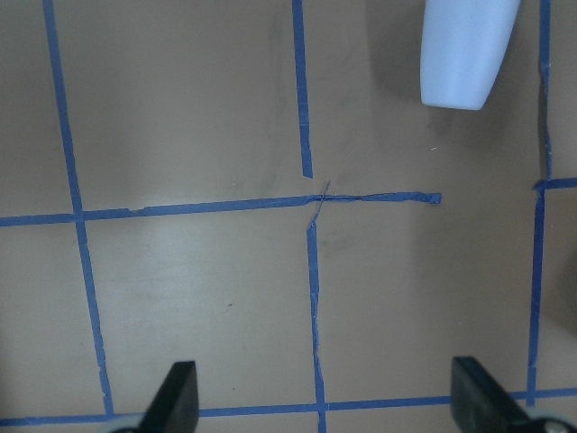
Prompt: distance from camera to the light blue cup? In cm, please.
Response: 34.2cm.

